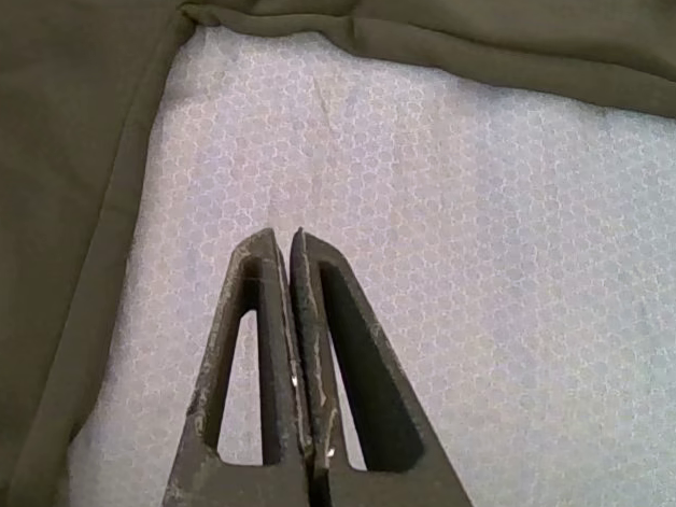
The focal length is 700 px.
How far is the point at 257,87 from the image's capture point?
325mm

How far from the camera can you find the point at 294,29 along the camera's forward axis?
342 millimetres

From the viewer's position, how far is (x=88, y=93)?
0.30m

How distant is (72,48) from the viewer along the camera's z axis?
0.31 metres

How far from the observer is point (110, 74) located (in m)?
0.31

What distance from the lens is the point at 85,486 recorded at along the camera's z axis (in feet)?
0.81
